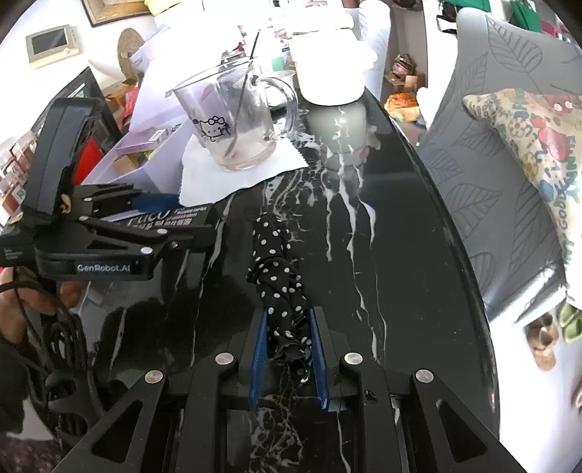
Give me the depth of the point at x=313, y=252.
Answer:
15.7 cm
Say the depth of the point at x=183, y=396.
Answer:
5.7 cm
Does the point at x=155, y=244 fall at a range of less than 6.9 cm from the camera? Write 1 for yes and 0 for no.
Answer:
0
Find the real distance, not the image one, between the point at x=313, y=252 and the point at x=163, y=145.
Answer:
19.9 cm
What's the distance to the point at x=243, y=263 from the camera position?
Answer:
16.4 cm
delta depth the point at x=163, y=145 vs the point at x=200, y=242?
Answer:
4.6 cm
